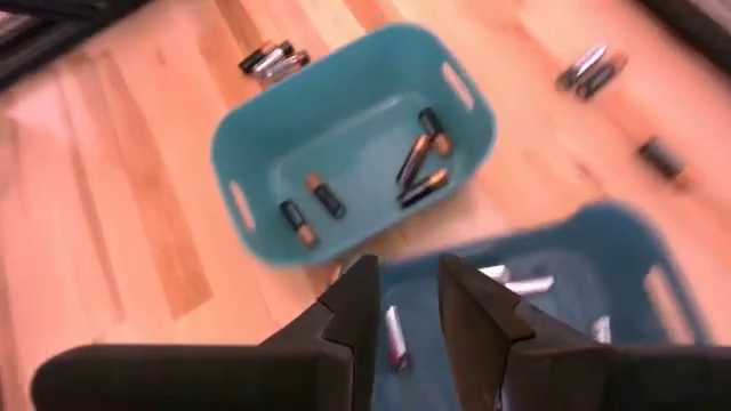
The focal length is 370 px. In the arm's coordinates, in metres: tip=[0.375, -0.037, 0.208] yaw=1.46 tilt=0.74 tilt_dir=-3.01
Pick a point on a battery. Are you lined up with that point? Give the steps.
Battery: pixel (396, 343)
Spot straight below the gripper: (437, 321)
Gap right in the image: about -0.031 m
Gap up in the image: about -0.017 m
Image right, in the arm's axes = (cos(yaw), sin(yaw)) = (cos(1.46), sin(1.46)) = (0.111, 0.994)
Image up, in the arm's axes = (-sin(yaw), cos(yaw)) = (-0.994, 0.111)
Move = gap right * image right + gap up * image up = -0.031 * (0.111, 0.994) + (-0.017) * (-0.994, 0.111) = (0.013, -0.033) m
Goal = tip + move = (0.375, -0.037) + (0.013, -0.033) = (0.388, -0.070) m
Length of the move = sqrt(0.013^2 + (-0.033)^2) = 0.035 m
Lined up (within 0.02 m)? 0.035 >= 0.02, so no
